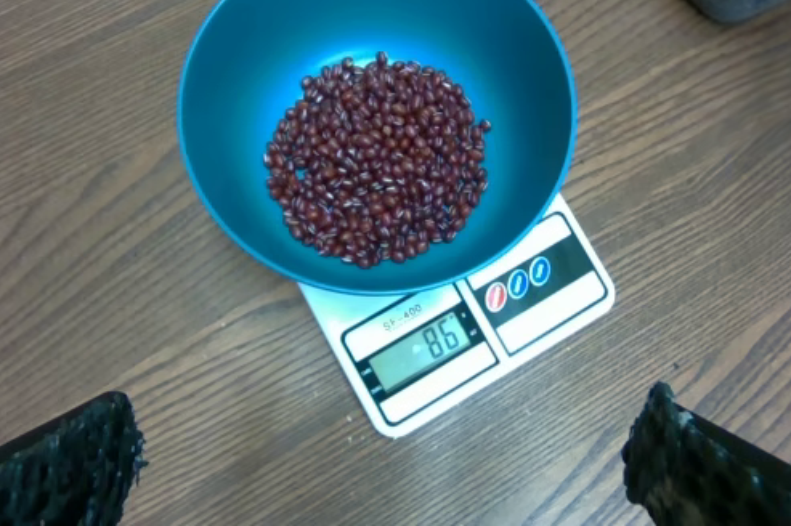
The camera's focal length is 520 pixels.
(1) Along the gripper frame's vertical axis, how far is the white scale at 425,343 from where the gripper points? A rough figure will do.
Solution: Down by 10 cm
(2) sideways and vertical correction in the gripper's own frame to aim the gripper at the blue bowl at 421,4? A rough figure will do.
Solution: Right by 2 cm, then up by 6 cm
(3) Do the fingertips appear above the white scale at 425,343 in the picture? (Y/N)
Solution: N
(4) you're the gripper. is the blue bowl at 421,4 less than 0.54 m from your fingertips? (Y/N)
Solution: Y
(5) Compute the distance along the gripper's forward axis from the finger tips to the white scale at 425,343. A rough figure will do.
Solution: Approx. 15 cm
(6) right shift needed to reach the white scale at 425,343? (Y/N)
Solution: Y
